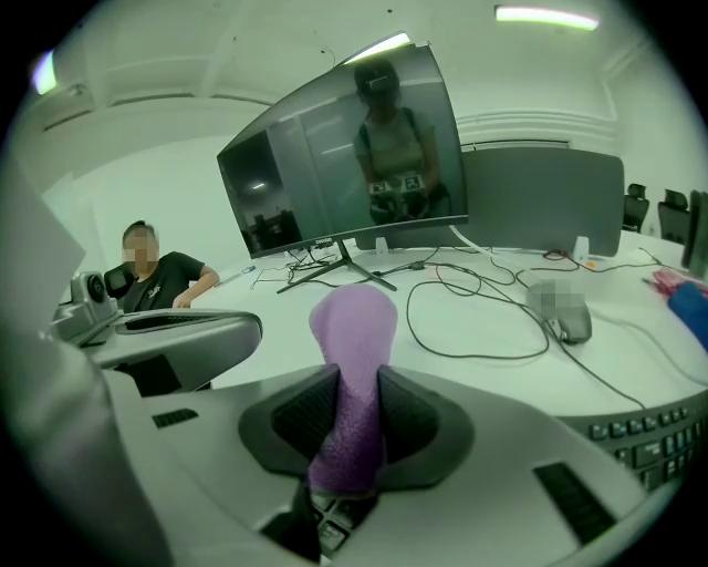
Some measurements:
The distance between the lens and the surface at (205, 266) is 799 millimetres.
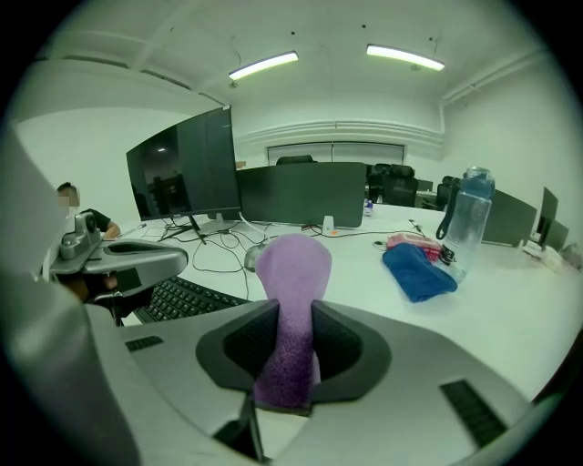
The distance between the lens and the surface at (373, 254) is 358 millimetres.
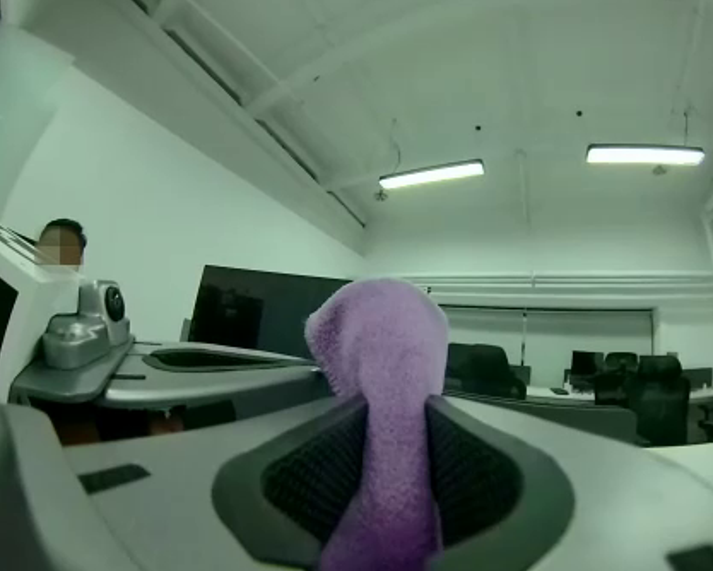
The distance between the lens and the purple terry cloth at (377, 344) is 108 millimetres.
